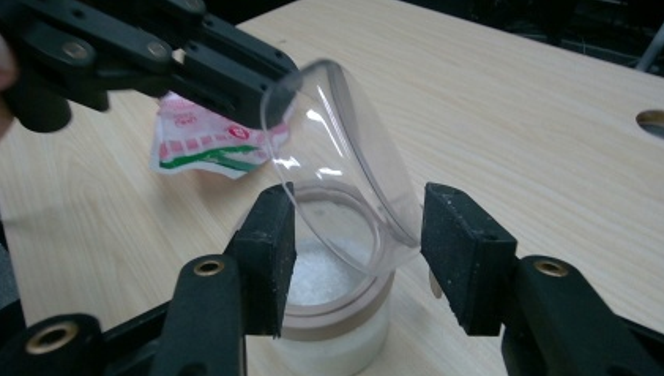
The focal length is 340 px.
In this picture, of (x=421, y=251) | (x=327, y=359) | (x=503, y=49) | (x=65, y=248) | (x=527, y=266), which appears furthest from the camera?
(x=503, y=49)

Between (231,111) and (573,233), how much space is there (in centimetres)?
26.1

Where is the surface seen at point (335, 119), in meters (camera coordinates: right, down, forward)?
(0.001, -0.024, 0.118)

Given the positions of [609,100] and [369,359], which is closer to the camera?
[369,359]

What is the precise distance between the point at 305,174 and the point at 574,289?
0.07 m

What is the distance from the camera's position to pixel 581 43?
1.57 m

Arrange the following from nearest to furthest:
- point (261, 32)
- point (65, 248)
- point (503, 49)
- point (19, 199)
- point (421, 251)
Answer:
1. point (421, 251)
2. point (65, 248)
3. point (19, 199)
4. point (503, 49)
5. point (261, 32)

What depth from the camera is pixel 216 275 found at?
65 mm

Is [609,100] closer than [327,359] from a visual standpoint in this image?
No

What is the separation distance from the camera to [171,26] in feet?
0.43

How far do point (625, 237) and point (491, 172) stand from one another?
103 mm

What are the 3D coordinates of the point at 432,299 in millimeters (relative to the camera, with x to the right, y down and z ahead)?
(68, 75, 231)

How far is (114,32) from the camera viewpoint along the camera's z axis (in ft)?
0.35

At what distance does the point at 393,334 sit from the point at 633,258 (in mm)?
178

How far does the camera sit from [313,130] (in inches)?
4.63

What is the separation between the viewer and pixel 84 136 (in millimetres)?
390

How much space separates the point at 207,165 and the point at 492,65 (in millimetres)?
353

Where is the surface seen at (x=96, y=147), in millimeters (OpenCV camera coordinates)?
(-260, -44, 375)

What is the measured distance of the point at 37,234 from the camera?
29.9 centimetres

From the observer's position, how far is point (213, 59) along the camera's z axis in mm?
117

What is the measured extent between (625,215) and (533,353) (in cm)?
27.3

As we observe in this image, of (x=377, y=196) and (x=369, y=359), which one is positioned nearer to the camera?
(x=377, y=196)

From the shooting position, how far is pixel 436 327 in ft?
0.72
